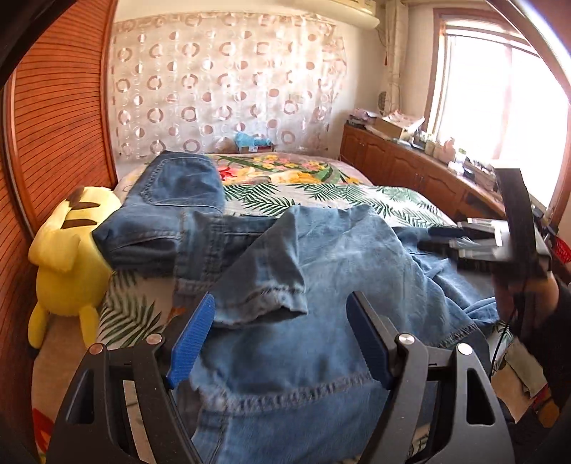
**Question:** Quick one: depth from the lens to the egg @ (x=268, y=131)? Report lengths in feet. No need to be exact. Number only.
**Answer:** Not in this picture.

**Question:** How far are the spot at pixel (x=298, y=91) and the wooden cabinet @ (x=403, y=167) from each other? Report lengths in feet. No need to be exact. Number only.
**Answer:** 4

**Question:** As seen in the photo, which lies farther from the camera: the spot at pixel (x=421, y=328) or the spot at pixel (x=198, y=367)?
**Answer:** spot at pixel (x=421, y=328)

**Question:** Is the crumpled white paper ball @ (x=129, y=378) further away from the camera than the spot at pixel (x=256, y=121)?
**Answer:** Crumpled white paper ball not visible.

